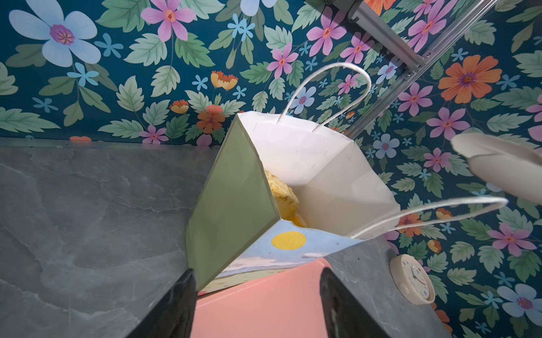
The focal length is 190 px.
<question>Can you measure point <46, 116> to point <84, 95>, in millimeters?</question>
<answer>My estimate is 75mm.</answer>
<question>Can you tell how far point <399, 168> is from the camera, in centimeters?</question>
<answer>68.1cm, roughly.</answer>
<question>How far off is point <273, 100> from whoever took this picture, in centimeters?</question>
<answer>It's roughly 51.6cm from the lens.</answer>
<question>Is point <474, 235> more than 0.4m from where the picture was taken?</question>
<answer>Yes</answer>
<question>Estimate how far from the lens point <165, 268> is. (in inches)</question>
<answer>The depth is 12.5in.</answer>
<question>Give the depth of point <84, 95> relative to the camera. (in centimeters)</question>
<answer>Estimated at 33.3cm.</answer>
